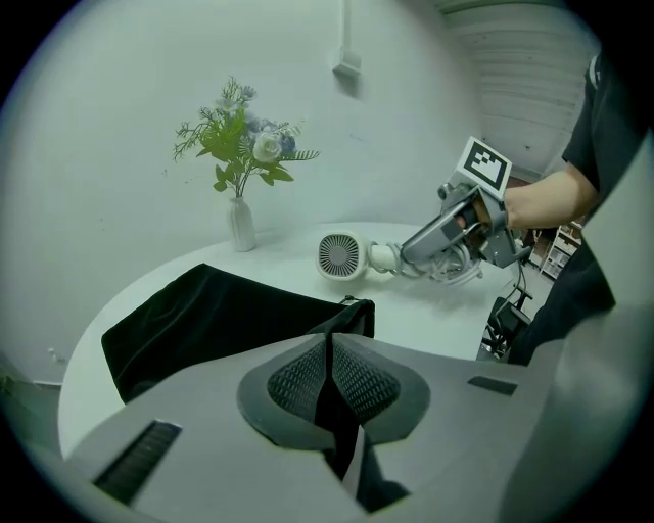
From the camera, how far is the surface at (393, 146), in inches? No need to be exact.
23 in
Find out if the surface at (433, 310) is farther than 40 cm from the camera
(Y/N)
N
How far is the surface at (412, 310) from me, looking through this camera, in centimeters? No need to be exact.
22 cm
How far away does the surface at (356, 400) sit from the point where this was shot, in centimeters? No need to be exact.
8 cm
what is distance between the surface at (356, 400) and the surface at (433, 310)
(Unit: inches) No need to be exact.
8 in
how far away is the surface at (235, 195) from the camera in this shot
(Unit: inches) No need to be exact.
12 in
